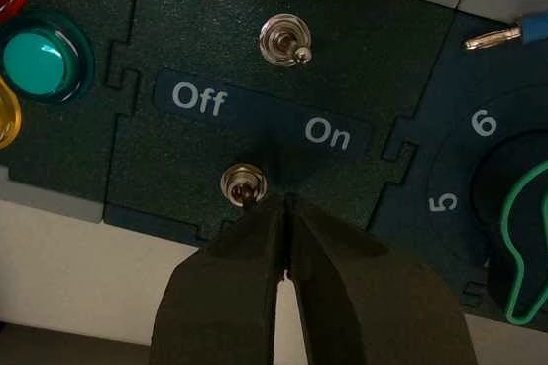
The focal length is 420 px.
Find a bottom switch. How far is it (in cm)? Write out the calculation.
Pixel: (244, 186)
Endpoints: (221, 191), (264, 177)
Span in the image = √((264 − 221)² + (191 − 177)²) = 45 px
Actual span ≈ 1.7 cm
Depth = focal length × actual span ÷ span in the image = 420 × 1.7 ÷ 45 = 15.9 cm
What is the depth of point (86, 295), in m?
0.279
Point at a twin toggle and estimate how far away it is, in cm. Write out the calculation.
Pixel: (284, 42)
Endpoints: (258, 41), (311, 39)
Span in the image = √((311 − 258)² + (41 − 39)²) = 53 px
Actual span ≈ 1.7 cm
Depth = focal length × actual span ÷ span in the image = 420 × 1.7 ÷ 53 = 13.5 cm
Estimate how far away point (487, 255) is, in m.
0.161
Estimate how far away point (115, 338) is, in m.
0.296
